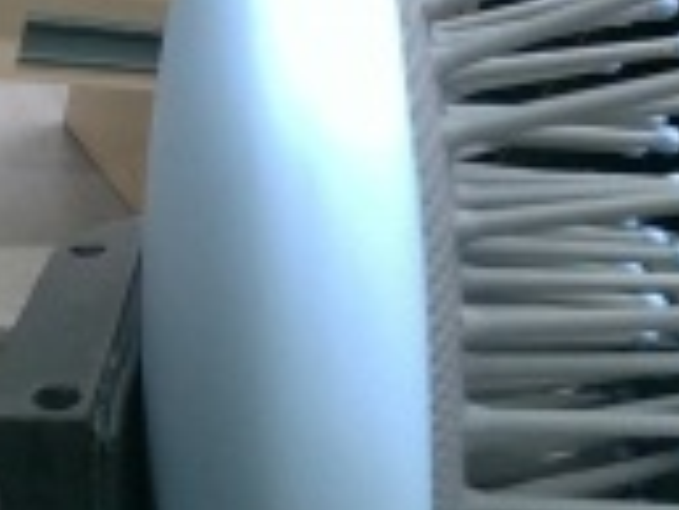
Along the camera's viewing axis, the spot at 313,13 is 3.0 inches out.
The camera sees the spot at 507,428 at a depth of 3.4 inches.
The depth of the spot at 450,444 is 2.9 inches.
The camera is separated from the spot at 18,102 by 83.3 inches.
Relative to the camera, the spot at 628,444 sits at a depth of 3.5 inches.
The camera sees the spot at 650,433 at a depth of 3.3 inches.
